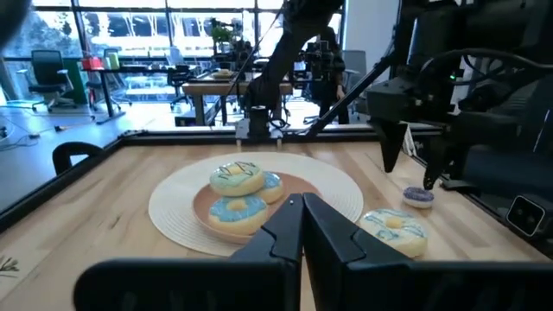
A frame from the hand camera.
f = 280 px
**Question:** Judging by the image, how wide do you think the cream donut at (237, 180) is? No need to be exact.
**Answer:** It measures about 8 cm.

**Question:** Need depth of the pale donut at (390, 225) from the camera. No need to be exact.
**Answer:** Close to 37 cm.

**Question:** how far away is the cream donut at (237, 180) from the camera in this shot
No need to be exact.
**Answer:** 40 cm from the camera.

